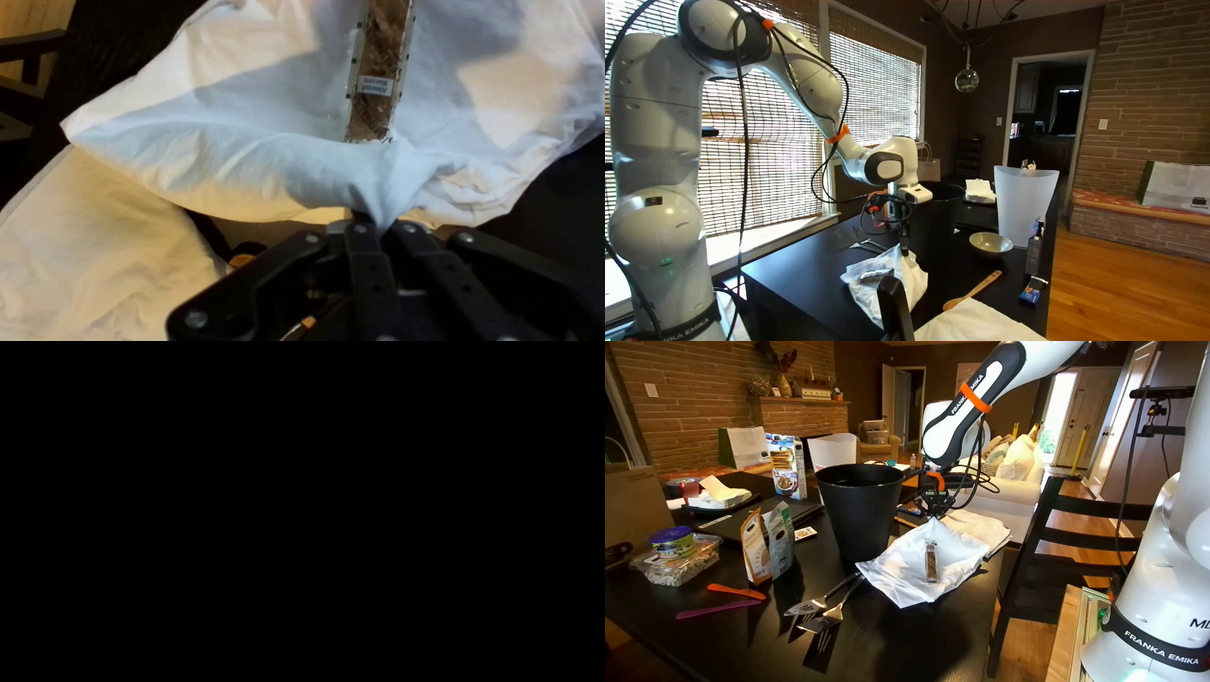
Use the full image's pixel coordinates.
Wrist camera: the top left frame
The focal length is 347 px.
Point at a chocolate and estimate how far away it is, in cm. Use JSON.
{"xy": [378, 55], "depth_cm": 22.9}
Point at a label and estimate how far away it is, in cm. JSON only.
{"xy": [376, 86], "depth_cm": 23.4}
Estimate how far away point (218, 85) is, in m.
0.258
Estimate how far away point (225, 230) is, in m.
0.329
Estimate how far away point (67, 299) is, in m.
0.320
